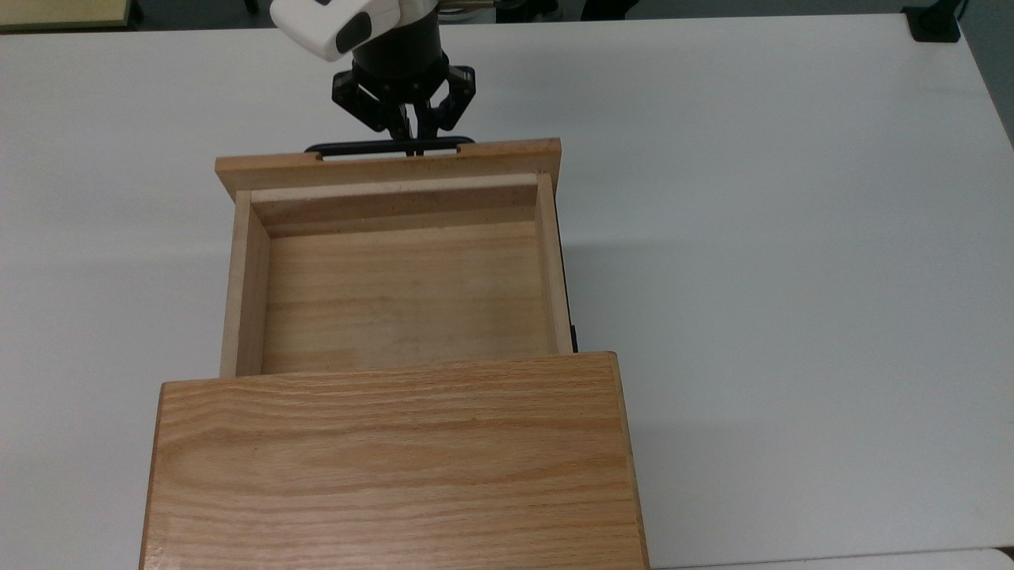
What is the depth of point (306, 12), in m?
0.498
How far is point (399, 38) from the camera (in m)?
0.543
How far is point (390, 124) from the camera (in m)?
0.667
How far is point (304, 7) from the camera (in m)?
0.500
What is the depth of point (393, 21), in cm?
51.6
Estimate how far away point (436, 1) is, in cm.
53.5
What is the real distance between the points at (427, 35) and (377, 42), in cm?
4.1
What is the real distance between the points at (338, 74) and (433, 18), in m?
0.121
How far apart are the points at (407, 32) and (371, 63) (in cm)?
4.4
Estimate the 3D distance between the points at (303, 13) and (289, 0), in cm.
1.8
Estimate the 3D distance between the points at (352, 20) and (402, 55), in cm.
6.9
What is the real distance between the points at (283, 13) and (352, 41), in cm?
5.2
